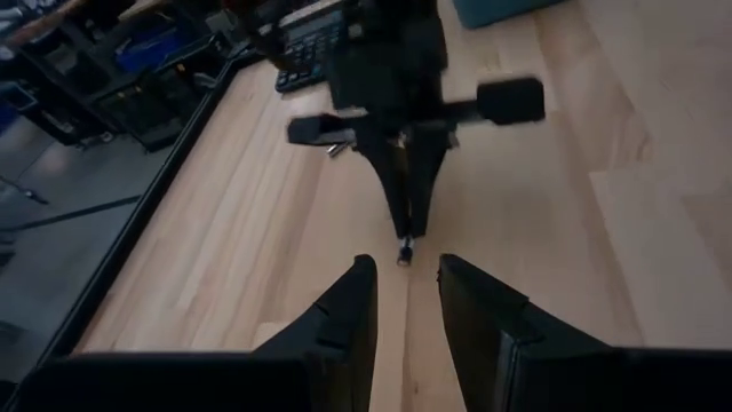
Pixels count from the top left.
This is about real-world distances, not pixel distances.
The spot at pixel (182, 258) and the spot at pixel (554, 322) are 44.2cm apart.
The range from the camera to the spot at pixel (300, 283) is 33.0cm.
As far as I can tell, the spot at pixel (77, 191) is 305.0cm from the camera.
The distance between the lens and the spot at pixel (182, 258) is 42.8cm.
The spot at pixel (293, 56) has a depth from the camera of 58.9cm.
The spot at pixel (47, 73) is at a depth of 300.0cm.
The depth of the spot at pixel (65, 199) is 304.9cm.
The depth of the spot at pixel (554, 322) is 6.5cm.
